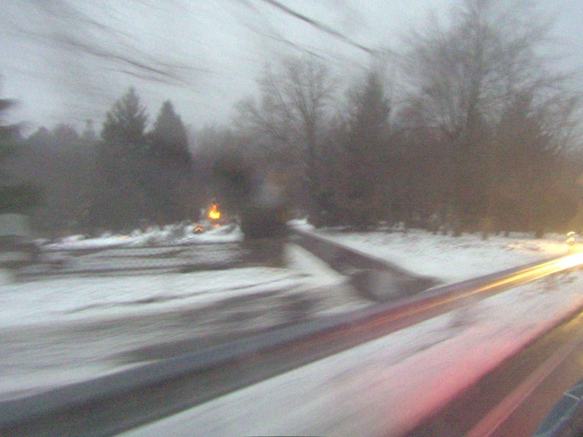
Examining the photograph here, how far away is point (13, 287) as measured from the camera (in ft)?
33.2

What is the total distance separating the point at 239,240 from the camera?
39.0ft

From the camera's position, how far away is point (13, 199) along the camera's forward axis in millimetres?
16681

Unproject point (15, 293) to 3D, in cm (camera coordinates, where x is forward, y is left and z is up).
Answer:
(991, 766, -201)

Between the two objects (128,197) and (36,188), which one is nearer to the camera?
(36,188)

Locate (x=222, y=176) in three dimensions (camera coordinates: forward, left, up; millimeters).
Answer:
(72514, 13964, 8225)

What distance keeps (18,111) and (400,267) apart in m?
12.0

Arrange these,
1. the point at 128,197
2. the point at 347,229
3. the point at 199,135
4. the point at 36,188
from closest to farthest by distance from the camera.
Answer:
1. the point at 199,135
2. the point at 36,188
3. the point at 347,229
4. the point at 128,197

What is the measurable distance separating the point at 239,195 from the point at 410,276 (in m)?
62.8

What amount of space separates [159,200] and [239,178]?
18.1 m

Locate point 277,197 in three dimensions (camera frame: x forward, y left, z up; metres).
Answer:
(12.59, 0.50, 0.72)

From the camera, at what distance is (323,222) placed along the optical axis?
3797cm

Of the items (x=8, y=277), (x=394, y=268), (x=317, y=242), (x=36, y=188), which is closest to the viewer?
(x=8, y=277)

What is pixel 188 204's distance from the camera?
7580cm

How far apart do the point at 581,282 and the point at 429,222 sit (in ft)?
98.2

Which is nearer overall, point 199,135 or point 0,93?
point 199,135

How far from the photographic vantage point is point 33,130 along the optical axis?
456 cm

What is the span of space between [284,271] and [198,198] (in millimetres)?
64677

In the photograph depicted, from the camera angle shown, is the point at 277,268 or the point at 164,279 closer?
the point at 164,279

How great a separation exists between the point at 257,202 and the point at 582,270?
10.6 metres

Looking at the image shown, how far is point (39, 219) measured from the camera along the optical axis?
149ft

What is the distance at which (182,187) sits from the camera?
70.6 meters

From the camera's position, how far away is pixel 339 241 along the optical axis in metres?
22.6
